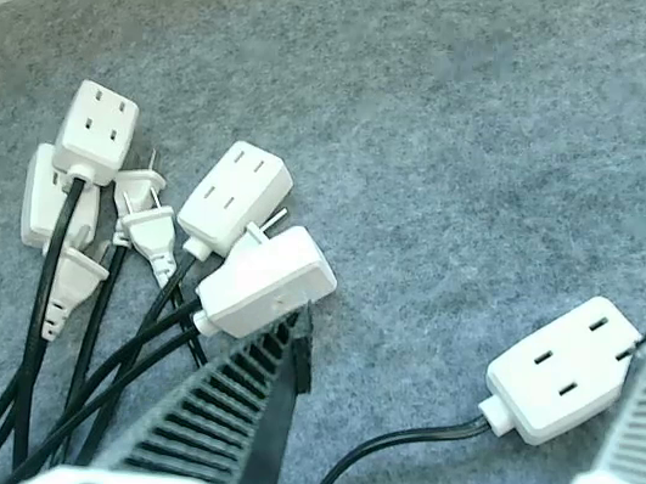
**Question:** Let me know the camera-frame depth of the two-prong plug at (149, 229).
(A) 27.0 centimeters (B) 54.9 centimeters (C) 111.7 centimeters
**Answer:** (A)

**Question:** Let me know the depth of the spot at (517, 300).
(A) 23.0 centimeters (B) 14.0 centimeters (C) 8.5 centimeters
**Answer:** (A)

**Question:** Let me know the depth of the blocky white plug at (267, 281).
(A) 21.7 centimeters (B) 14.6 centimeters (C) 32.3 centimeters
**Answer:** (A)

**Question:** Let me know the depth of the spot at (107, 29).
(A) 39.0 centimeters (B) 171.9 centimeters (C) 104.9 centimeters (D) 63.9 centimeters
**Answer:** (A)

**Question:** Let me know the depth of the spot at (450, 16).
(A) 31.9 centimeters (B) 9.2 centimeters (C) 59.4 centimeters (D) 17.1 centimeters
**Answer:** (A)

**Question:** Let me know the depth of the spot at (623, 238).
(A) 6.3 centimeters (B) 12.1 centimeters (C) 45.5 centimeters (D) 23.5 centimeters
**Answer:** (D)

